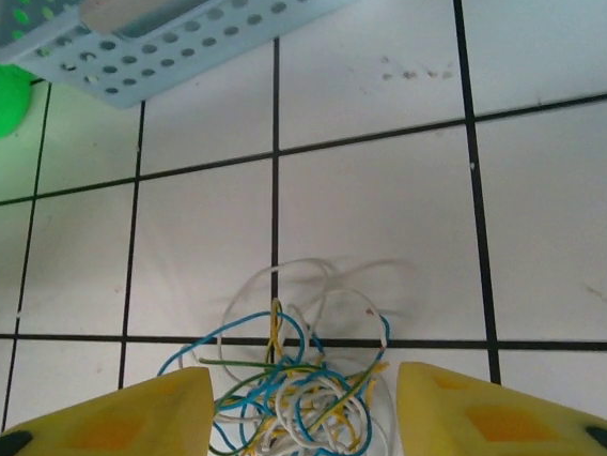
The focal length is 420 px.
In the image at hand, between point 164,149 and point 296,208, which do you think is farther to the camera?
point 164,149

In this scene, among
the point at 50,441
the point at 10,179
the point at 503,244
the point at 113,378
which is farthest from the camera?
the point at 10,179

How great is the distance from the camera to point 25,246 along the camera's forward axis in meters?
0.300

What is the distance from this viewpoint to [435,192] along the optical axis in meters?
0.195

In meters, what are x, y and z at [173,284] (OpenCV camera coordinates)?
(-0.075, 0.032, 0.242)

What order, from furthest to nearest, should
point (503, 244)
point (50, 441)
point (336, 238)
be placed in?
1. point (336, 238)
2. point (503, 244)
3. point (50, 441)

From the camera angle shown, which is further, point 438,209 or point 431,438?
point 438,209

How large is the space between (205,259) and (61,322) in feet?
0.385

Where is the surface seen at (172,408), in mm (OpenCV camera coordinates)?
(-22, 31, 71)

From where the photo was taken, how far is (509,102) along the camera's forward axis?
191 millimetres

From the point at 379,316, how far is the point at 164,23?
182 millimetres

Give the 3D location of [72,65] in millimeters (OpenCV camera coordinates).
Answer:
(-130, -91, 232)

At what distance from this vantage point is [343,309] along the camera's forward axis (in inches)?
7.89

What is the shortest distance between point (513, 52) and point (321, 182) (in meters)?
0.107

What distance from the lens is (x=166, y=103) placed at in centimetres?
27.3

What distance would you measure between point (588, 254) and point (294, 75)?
0.168 meters

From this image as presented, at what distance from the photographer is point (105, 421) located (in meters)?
0.070

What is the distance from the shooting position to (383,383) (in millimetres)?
187

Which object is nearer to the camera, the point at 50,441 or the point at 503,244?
the point at 50,441

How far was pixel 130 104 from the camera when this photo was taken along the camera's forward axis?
27.9cm

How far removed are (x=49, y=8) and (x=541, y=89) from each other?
27.8cm

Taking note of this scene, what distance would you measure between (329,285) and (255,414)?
0.074 metres

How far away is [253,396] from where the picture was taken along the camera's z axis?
7.55 inches
